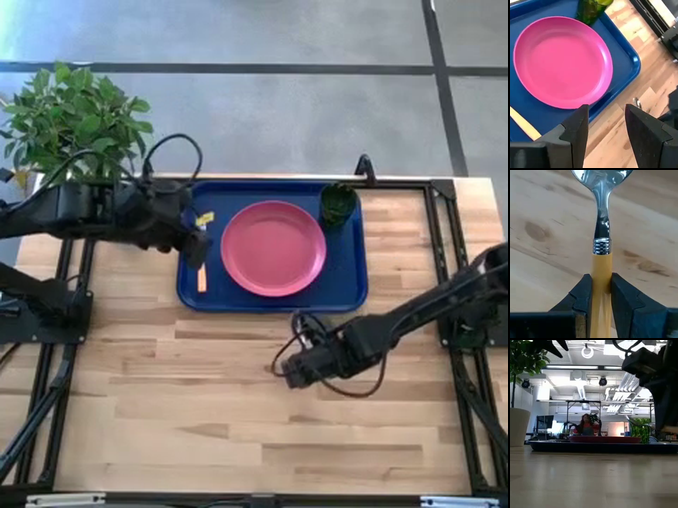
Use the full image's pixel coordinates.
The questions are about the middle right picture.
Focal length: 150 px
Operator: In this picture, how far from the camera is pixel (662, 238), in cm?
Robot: 14.8cm.
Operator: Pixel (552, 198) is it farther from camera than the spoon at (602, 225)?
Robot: Yes.
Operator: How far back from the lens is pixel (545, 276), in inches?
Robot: 7.0in.
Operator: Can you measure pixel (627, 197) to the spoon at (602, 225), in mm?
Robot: 71mm.
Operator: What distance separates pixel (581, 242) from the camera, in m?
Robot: 0.162m.
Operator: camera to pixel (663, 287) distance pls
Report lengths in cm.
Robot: 15.7cm.
